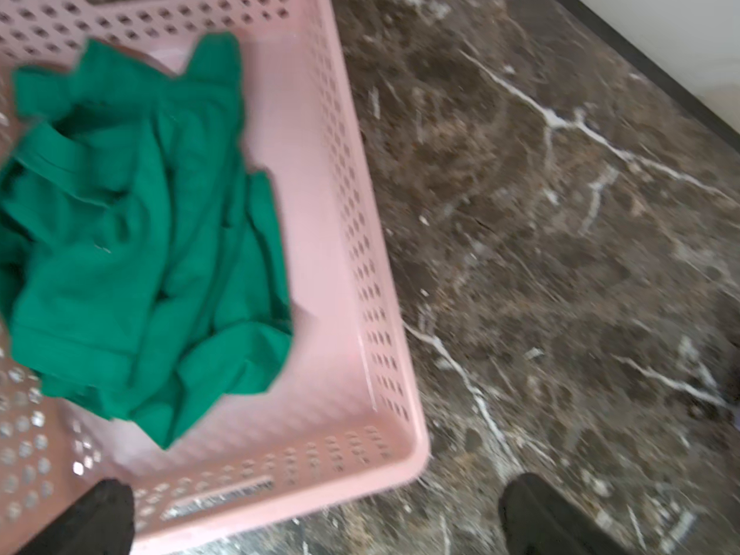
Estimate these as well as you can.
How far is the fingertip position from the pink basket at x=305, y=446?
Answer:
Approximately 20.3 cm.
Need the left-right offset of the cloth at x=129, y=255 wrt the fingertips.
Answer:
Left 12.4 cm.
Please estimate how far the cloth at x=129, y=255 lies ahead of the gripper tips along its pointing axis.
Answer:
Approximately 17.0 cm.
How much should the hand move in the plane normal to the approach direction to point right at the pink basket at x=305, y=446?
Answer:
Left 1.0 cm, down 14.5 cm.
